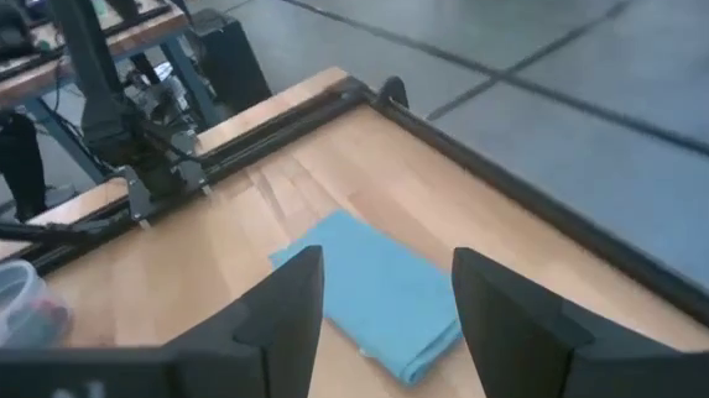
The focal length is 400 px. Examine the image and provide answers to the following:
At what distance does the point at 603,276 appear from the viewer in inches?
14.60

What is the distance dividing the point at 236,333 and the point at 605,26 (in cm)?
277.1

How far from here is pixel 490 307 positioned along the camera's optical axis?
0.083 metres

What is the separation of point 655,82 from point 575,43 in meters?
0.537

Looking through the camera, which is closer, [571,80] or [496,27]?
[571,80]

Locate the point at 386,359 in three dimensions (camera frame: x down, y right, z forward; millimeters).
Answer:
(140, 28, 351)

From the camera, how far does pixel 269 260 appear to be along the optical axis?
1.655ft

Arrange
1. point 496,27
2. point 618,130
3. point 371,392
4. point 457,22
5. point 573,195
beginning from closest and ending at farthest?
point 371,392 → point 573,195 → point 618,130 → point 496,27 → point 457,22

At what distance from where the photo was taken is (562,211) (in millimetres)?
419

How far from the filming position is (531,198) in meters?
0.444

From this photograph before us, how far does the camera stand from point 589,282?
0.370 metres

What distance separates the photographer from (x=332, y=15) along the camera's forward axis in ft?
11.765

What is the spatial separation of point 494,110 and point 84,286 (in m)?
1.843

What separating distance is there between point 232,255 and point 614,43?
2351mm

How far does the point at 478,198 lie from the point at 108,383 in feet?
1.575

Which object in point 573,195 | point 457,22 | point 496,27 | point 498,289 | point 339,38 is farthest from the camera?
point 339,38

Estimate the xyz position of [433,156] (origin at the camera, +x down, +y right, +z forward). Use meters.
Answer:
(-0.059, 0.110, 0.560)

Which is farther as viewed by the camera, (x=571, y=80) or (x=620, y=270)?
(x=571, y=80)

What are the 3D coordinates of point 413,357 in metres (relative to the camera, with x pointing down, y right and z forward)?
(0.136, 0.051, 0.342)

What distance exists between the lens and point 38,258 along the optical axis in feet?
2.009

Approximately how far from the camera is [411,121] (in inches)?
24.33

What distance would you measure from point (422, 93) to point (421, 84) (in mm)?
100

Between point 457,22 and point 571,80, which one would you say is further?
point 457,22
